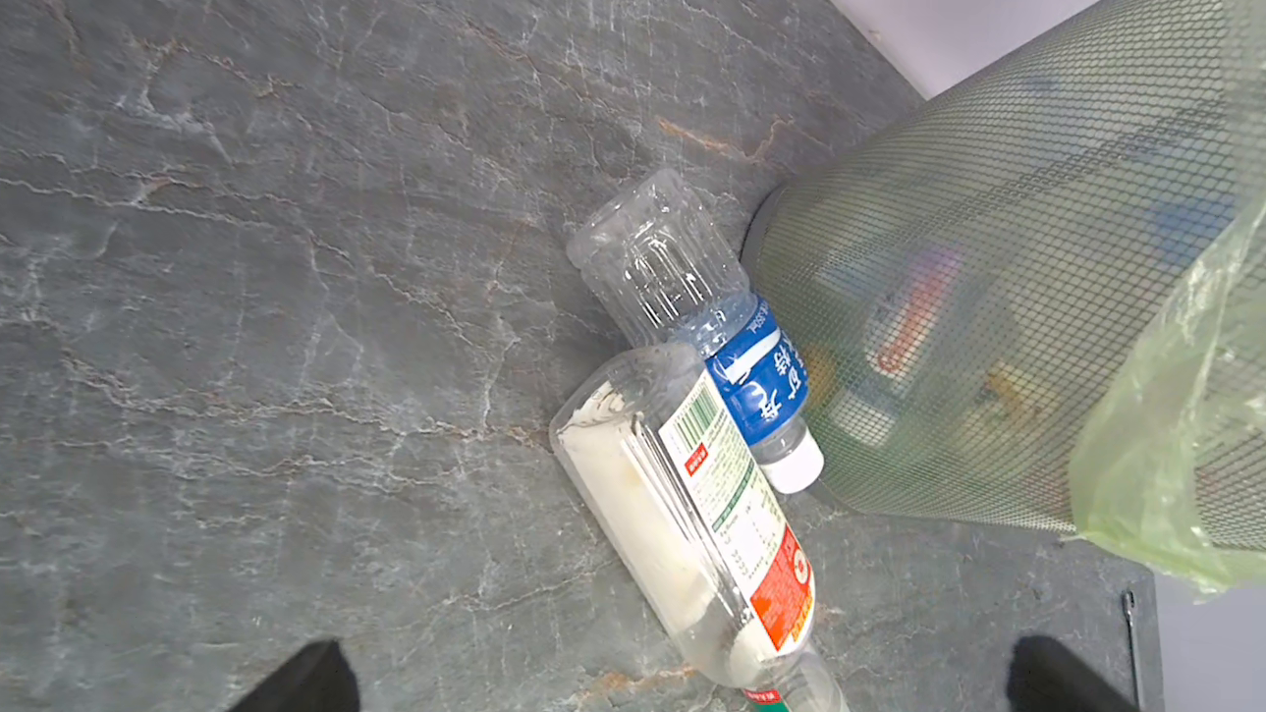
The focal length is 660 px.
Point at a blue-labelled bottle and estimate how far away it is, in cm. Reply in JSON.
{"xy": [651, 254], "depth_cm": 28.3}
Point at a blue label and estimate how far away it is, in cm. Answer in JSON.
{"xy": [756, 369], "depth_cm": 30.1}
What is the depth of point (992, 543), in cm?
50.7
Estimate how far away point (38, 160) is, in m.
0.207
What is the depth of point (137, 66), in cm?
22.8
